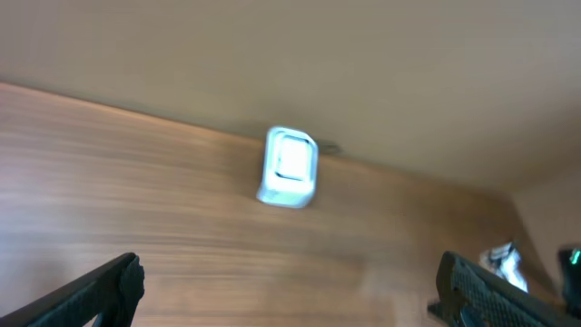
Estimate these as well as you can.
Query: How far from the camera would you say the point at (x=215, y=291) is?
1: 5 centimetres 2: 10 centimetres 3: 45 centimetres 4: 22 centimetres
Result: 3
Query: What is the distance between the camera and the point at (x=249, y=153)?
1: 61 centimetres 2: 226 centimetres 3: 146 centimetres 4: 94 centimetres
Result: 1
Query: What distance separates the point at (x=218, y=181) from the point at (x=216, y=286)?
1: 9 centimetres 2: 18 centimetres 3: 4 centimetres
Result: 2
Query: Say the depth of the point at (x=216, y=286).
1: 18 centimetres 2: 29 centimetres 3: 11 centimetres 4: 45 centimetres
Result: 4
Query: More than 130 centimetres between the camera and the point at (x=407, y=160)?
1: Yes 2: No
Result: 2
